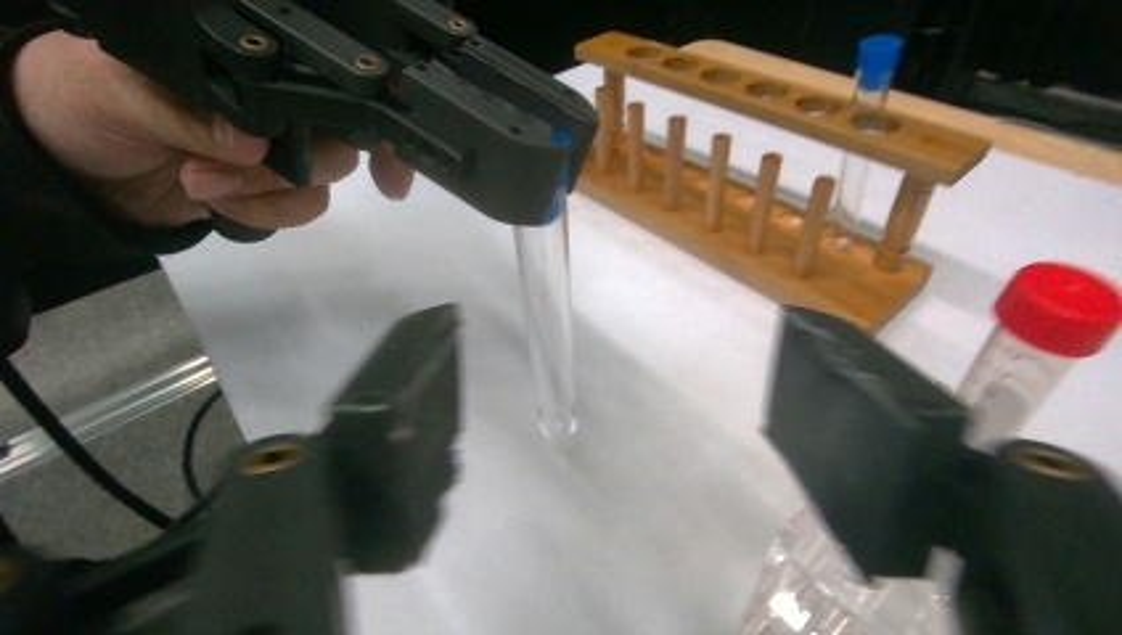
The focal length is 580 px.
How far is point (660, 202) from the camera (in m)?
0.361
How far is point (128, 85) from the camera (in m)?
0.155
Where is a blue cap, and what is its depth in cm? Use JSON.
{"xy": [877, 48], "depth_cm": 24.8}
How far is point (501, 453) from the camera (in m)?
0.252
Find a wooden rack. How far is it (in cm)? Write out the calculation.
Location: (774, 244)
Edge pixels: (727, 270), (787, 84)
Span in pixels = √((787 - 727)² + (270 - 84)²) = 195 px
Physical span ≈ 10.4 cm
Depth = focal length × physical span / span in pixels = 580 × 10.4 / 195 = 30.9 cm
